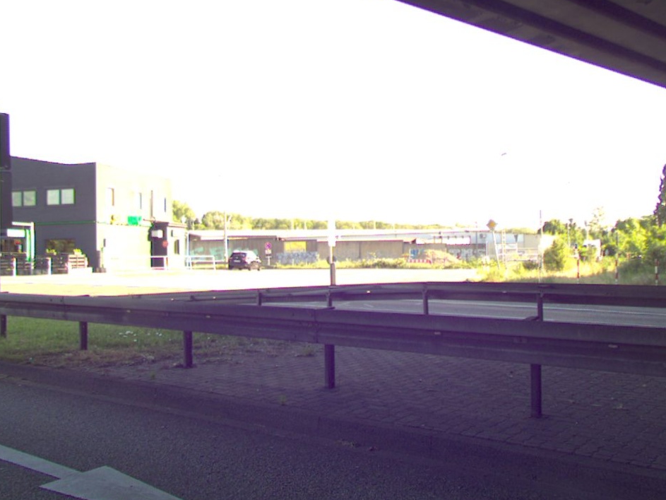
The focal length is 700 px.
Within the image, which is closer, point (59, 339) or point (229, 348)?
point (229, 348)

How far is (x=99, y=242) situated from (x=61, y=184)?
476 cm

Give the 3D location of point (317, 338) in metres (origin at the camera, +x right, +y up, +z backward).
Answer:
(-0.14, -0.74, -6.09)

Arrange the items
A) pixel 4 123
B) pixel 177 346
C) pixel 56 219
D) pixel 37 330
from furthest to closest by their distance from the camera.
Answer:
pixel 56 219, pixel 37 330, pixel 4 123, pixel 177 346

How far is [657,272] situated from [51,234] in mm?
38927

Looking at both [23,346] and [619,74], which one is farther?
[619,74]

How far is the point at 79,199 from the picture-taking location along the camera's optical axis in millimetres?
47553

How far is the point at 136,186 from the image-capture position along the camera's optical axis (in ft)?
172

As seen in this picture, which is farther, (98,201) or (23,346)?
(98,201)

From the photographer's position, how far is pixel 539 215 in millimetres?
37902

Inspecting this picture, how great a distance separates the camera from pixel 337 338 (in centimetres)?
602

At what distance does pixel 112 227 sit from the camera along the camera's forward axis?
49.0 m

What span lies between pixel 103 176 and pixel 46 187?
407 centimetres

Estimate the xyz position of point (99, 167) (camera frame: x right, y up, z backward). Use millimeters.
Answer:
(-16037, 5498, -47721)

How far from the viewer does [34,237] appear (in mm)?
48534

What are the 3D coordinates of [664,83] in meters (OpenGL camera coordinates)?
(7.23, 3.55, -15.49)

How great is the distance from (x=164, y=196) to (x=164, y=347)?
160 feet

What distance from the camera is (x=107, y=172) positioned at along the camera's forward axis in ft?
160

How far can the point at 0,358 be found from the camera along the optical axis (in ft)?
28.1

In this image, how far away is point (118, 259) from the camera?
49.6m

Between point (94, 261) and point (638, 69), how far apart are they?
1581 inches

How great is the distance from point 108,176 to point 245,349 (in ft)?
140

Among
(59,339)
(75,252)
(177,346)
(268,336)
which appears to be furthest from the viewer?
(75,252)
